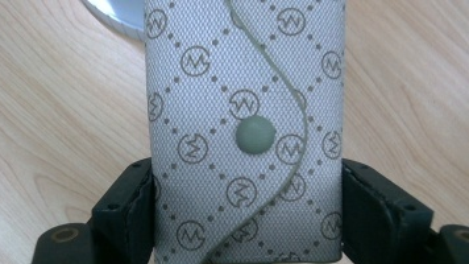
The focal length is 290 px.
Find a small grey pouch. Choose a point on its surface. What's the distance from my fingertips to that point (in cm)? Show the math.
Where the fingertips would meet: at (243, 174), depth ≈ 11.2 cm
Small grey pouch: at (245, 132), depth ≈ 7.6 cm
Forward = object depth − fingertip depth = 7.6 − 11.2 = -3.6 cm
Right of the fingertips ≈ -0.2 cm
Down from the fingertips ≈ -1.3 cm
Distance = √(forward² + right² + down²) = √((-3.6)² + (-0.2)² + (-1.3)²) = 3.8 cm
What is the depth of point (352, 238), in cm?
8.2
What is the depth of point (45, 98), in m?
0.188
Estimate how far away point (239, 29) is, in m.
0.075
